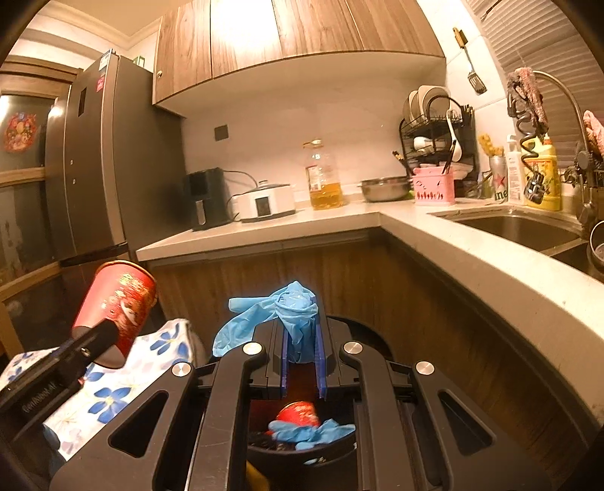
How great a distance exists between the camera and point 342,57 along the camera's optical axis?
81.8cm

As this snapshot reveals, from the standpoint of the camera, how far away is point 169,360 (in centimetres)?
36.3

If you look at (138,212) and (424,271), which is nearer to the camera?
(424,271)

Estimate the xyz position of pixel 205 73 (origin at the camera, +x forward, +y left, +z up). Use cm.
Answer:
(82.0, 45.3, 83.0)

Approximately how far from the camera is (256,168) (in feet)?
4.147

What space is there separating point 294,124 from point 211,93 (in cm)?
50.7

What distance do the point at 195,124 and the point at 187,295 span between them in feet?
3.459

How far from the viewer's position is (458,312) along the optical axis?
0.996ft

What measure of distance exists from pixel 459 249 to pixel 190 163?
1.466 meters

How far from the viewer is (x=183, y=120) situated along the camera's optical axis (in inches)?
47.72

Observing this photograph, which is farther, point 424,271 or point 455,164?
point 455,164

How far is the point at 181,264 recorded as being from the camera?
2.751 feet

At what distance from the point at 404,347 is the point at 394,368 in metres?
0.648

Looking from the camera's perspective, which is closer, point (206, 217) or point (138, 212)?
point (138, 212)

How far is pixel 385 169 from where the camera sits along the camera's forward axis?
1218 millimetres

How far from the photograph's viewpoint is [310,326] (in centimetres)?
10.0

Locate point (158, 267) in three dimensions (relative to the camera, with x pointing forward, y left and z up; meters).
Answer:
(0.852, 0.600, -0.087)

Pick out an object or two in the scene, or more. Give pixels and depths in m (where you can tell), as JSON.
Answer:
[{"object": "red cup", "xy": [298, 412], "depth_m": 0.340}, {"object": "fridge", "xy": [94, 170]}, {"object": "sink", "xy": [517, 227]}, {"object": "oil bottle", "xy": [325, 178], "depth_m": 1.045}, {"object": "counter", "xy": [415, 234], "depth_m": 0.412}, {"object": "crumpled blue glove", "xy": [279, 314], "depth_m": 0.105}]
